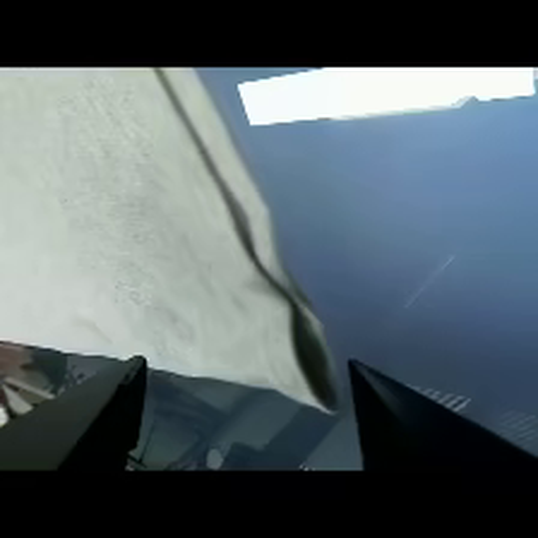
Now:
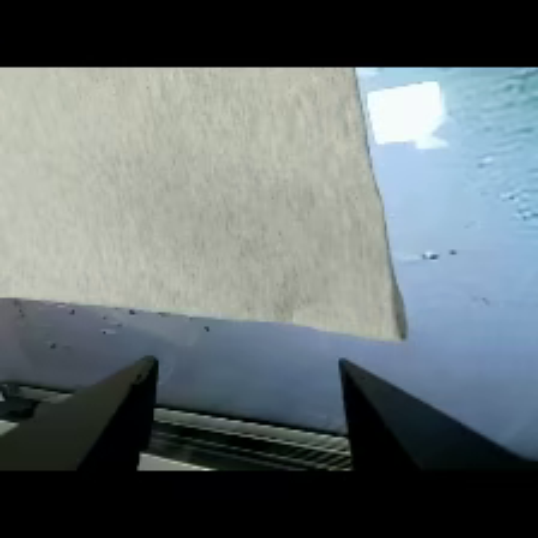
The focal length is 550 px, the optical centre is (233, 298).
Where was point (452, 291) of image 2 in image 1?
hidden
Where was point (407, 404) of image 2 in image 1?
on the gripper
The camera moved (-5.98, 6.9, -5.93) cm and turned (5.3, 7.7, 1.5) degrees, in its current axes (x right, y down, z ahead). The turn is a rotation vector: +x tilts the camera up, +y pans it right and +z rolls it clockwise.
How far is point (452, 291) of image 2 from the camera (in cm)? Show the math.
In image 1: hidden, so can't triangulate
Estimated depth ≈ 23.7 cm
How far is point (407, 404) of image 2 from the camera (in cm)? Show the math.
In image 1: it moves with the camera, so can't triangulate
Estimated depth ≈ 12.9 cm
